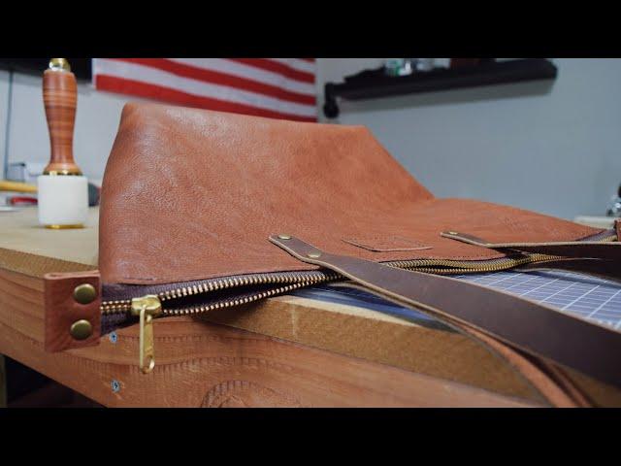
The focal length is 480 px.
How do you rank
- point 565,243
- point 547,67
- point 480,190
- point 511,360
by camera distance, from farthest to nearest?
point 480,190
point 547,67
point 565,243
point 511,360

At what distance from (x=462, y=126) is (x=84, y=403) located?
75.5 inches

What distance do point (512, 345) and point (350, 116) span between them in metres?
2.57

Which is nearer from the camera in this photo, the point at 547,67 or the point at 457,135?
the point at 547,67

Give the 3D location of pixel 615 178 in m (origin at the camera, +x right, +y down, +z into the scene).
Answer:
(1.21, -0.22, 1.91)

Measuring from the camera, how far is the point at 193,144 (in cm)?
51

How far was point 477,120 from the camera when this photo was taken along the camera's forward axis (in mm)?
2229

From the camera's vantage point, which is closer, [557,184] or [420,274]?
[420,274]

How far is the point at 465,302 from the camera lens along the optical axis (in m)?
0.28

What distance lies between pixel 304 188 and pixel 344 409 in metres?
0.31

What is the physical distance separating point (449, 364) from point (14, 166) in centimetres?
160

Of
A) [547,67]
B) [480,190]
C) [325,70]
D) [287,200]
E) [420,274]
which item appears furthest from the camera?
[325,70]

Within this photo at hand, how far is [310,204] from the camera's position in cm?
56

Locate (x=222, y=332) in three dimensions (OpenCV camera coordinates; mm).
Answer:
(-68, 77, 373)

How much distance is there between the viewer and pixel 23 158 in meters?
1.61

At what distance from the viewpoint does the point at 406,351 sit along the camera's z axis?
0.95ft

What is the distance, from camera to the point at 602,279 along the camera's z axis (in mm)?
434

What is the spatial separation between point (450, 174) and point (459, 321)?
217 centimetres

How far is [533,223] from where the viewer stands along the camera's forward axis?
0.60 meters

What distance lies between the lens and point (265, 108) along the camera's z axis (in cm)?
245

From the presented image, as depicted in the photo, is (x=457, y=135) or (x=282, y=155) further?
(x=457, y=135)

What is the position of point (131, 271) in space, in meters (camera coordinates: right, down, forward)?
(-0.12, 0.03, 0.33)

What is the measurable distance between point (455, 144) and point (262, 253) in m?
2.08
